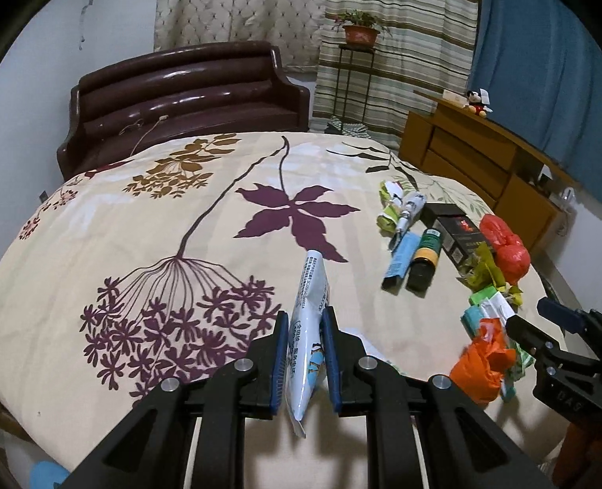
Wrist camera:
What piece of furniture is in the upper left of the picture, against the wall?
It is a dark brown, shiny sofa.
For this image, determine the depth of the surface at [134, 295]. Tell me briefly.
Looks like 15.5 cm.
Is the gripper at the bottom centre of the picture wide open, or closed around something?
Closed around something
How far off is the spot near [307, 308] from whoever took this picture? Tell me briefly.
Depth: 11.5 cm.
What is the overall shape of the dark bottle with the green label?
Cylindrical
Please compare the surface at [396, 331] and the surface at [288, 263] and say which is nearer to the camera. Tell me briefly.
The surface at [396, 331].
